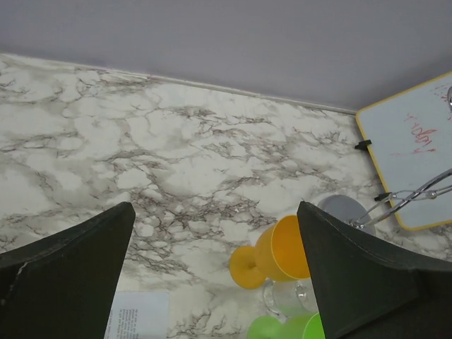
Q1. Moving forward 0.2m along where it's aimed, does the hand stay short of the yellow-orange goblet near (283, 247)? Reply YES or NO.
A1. NO

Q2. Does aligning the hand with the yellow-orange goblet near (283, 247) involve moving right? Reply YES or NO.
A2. YES

